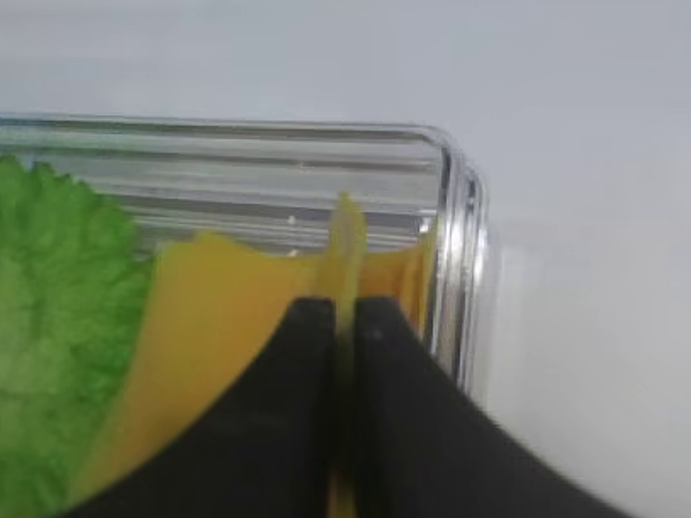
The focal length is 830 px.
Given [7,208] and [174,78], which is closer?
[7,208]

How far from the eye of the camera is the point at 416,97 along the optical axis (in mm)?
239

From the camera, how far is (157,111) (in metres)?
0.272

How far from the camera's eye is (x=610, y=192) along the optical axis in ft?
0.710

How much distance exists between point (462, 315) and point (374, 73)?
7.9 centimetres

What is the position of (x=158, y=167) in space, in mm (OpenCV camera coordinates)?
(-59, -29, 261)

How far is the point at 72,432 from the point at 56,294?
0.123 ft

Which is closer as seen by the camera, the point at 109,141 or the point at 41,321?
the point at 41,321

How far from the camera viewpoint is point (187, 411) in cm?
21.1

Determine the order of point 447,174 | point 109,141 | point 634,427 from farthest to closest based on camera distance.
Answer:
1. point 109,141
2. point 447,174
3. point 634,427

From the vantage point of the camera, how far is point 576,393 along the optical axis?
21.3cm

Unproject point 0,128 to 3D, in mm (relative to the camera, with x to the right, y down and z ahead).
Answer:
(-104, -40, 250)

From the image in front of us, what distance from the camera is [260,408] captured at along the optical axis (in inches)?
3.39

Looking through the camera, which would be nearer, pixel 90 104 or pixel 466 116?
pixel 466 116

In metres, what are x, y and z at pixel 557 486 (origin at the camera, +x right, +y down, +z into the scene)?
(0.018, 0.019, 0.071)

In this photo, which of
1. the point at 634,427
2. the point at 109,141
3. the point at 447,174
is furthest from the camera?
the point at 109,141

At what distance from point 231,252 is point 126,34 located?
108 mm

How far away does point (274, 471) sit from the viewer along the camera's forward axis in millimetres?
73

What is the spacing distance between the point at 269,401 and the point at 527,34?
0.569 ft

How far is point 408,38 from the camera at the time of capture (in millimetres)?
243

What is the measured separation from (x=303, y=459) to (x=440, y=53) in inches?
7.23

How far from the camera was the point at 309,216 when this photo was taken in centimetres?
24.2
